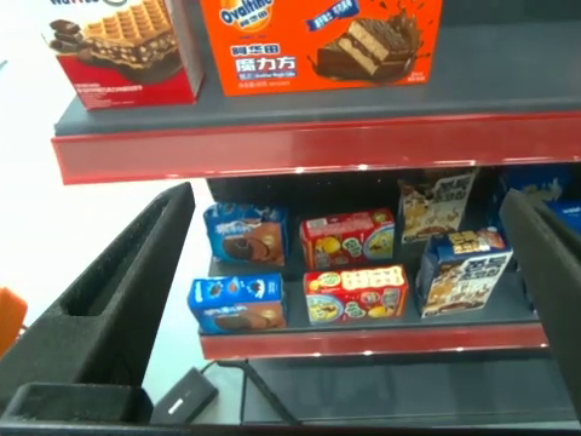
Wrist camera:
Could you check which is nearer to the camera, the small boxes located at (351, 273) or point (316, 199)?
Answer: the small boxes located at (351, 273)
Could you check which is nearer to the camera, point (254, 51) or point (254, 333)?
Answer: point (254, 51)
Could you check which is nearer to the camera, point (493, 411) or point (378, 141)?
Answer: point (378, 141)
